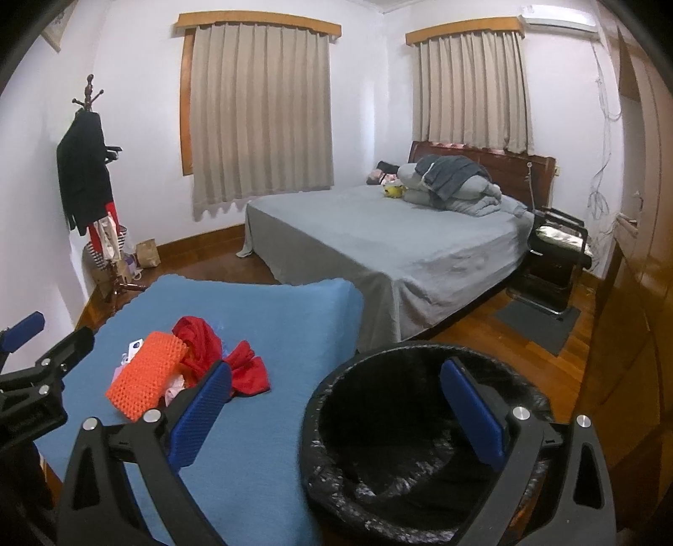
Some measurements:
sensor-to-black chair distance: 1.1 m.
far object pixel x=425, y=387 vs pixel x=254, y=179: Pixel x=254, y=179.
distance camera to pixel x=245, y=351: 0.4 m.
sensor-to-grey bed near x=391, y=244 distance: 1.0 m.
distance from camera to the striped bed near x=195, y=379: No striped bed in view.
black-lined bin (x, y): x=404, y=483
